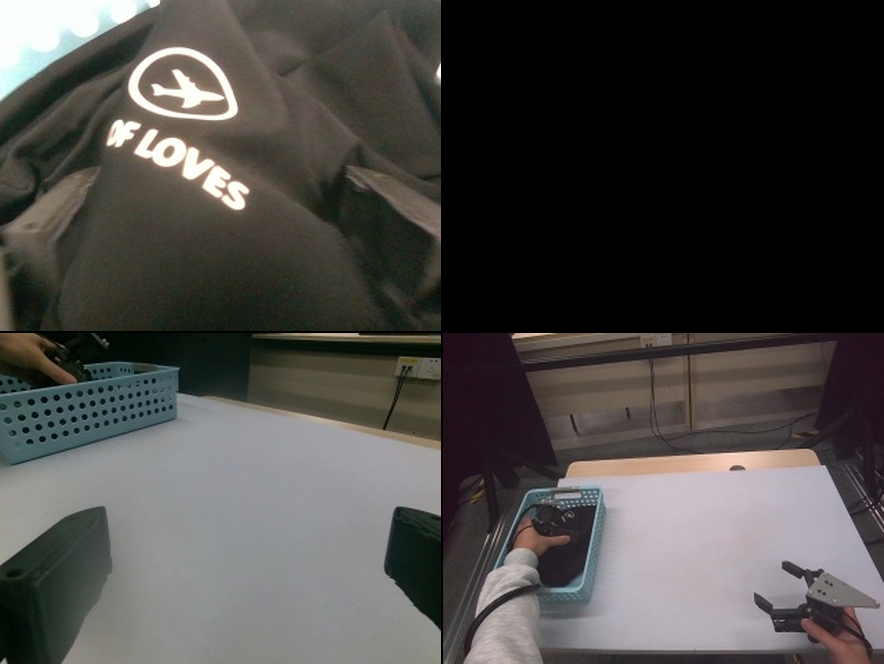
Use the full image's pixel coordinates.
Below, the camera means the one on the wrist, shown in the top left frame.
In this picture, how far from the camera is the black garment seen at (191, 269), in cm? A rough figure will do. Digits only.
8
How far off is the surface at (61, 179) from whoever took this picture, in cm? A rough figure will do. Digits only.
10
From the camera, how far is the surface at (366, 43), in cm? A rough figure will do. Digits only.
14
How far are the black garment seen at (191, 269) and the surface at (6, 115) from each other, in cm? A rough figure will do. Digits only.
8
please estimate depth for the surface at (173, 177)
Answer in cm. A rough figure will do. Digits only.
9
